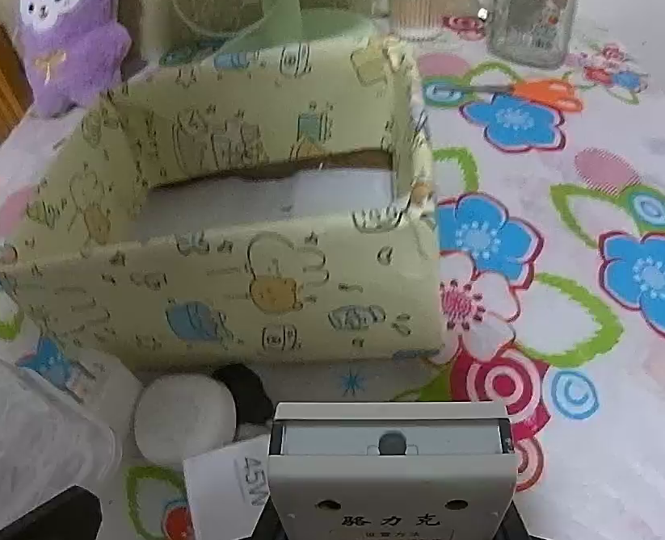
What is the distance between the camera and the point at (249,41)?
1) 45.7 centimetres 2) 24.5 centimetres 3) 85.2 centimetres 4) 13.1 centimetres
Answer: 1) 45.7 centimetres
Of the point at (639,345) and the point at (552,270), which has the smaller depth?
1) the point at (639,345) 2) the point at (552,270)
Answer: 1) the point at (639,345)
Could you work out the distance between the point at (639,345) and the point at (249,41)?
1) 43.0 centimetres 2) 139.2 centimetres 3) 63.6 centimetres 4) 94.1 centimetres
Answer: 1) 43.0 centimetres
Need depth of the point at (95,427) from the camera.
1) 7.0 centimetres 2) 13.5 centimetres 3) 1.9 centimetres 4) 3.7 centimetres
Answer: 2) 13.5 centimetres
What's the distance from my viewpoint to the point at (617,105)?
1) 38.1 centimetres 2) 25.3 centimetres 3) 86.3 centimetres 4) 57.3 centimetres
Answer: 1) 38.1 centimetres
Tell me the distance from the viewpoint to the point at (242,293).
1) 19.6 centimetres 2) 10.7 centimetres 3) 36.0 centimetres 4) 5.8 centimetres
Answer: 1) 19.6 centimetres
